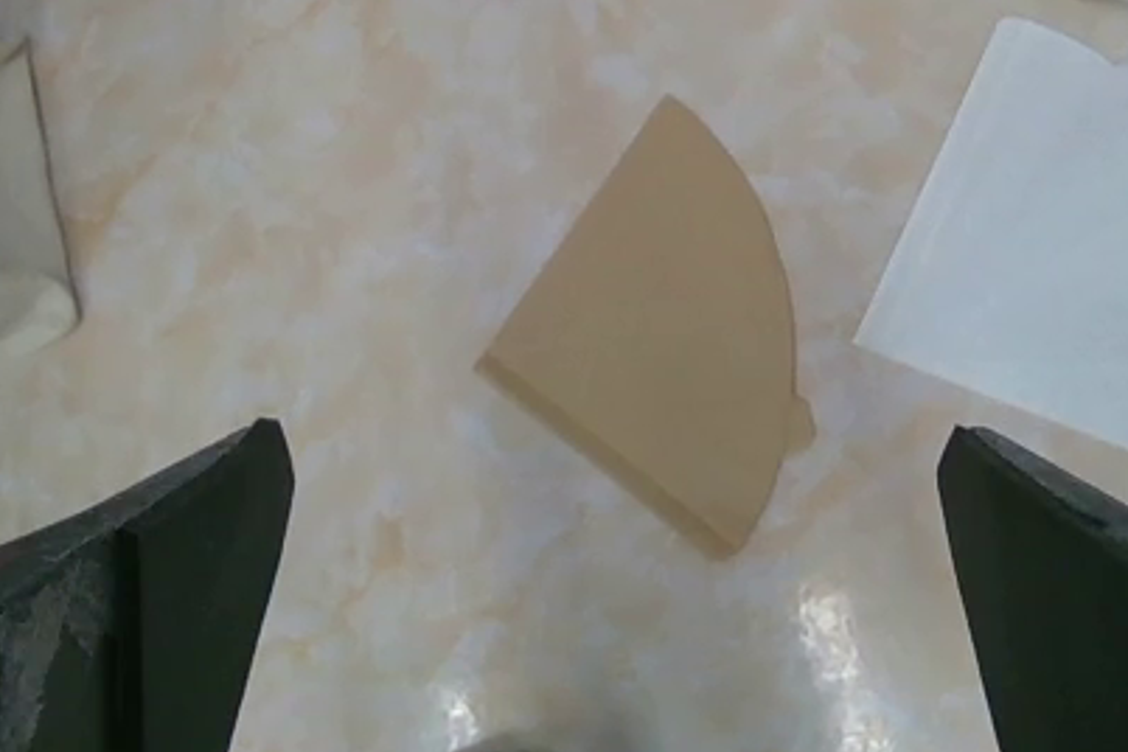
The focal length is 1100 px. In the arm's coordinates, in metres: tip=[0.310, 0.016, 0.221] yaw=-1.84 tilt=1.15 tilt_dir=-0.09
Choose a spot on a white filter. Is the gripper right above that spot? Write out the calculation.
White filter: pixel (1076, 282)
Going straight down, the gripper lands at: (873, 518)
Gap right in the picture ≈ 0.064 m
Gap up in the picture ≈ 0.069 m
Picture right, in the arm's axes = (cos(yaw), sin(yaw)) = (cos(-1.84), sin(-1.84)) = (-0.266, -0.964)
Picture up, in the arm's axes = (-sin(yaw), cos(yaw)) = (0.964, -0.266)
Move = gap right × picture right + gap up × picture up = 0.064 × (-0.266, -0.964) + 0.069 × (0.964, -0.266) = (0.049, -0.080) m
New position = tip + move = (0.310, 0.016) + (0.049, -0.080) = (0.359, -0.064) m
Length of the move = √(0.049² + (-0.080)²) = 0.094 m
Lined up (within 0.02 m)? 0.094 ≥ 0.02, so no
